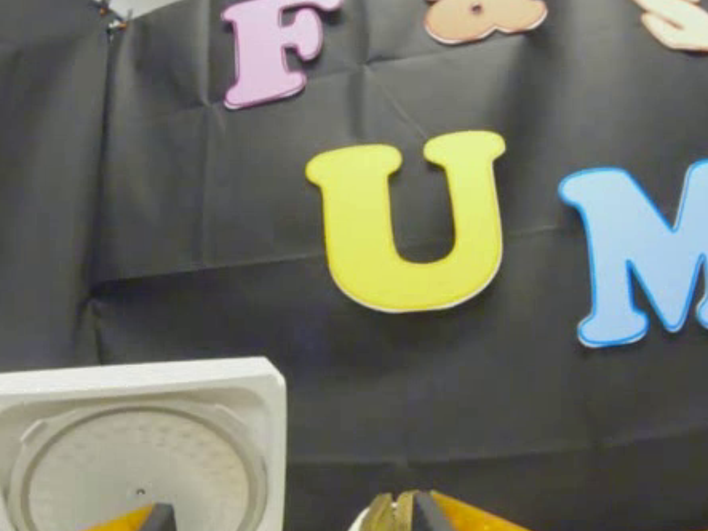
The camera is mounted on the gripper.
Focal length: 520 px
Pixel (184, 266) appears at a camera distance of 98 cm.
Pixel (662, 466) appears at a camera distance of 67 cm.
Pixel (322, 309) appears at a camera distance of 88 cm.
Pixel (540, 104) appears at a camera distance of 84 cm.
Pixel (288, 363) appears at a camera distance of 88 cm.
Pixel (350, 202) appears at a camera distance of 90 cm.
